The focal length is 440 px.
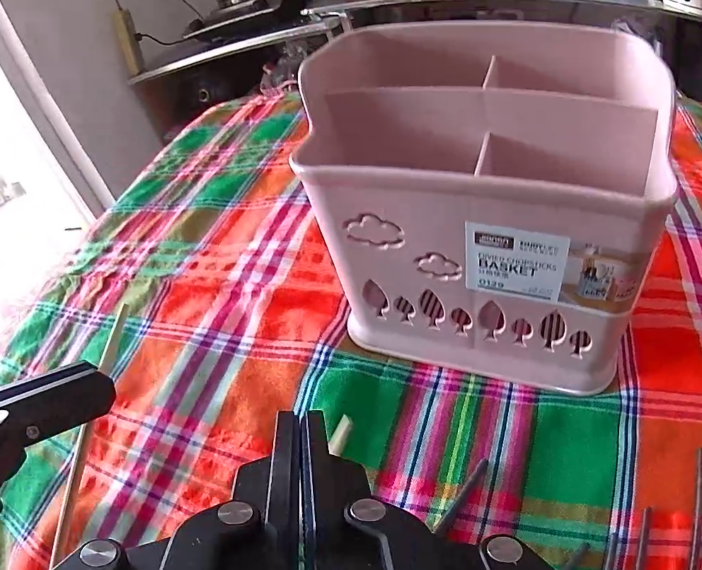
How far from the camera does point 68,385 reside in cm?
12.9

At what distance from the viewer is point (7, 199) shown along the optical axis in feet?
9.484

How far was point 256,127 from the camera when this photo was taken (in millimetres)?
484

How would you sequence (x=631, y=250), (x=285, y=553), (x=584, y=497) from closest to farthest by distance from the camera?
(x=285, y=553), (x=631, y=250), (x=584, y=497)

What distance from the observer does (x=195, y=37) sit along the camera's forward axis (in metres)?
1.095

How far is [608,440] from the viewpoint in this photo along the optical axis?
167 millimetres

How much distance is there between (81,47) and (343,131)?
1324mm

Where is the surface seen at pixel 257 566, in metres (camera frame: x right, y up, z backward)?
(-0.016, -0.052, -0.068)

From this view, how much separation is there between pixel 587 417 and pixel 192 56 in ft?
4.309

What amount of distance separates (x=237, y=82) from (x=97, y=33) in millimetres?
504

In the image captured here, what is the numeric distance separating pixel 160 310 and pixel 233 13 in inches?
44.29

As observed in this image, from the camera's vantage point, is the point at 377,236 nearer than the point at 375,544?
No

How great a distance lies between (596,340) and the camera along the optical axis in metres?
0.167

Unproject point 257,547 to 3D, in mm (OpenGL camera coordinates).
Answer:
(-17, -50, -71)

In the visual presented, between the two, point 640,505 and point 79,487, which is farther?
point 79,487

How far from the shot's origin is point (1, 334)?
58.56 inches

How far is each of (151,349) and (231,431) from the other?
3.75 inches

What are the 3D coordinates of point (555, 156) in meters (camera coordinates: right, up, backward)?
(0.085, 0.053, -0.161)

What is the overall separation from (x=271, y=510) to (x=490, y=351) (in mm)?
148

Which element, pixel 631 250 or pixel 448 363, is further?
pixel 448 363

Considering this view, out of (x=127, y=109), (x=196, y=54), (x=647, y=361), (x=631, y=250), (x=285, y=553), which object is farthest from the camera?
(x=127, y=109)

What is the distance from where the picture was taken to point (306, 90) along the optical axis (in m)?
0.177

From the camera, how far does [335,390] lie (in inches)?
8.45
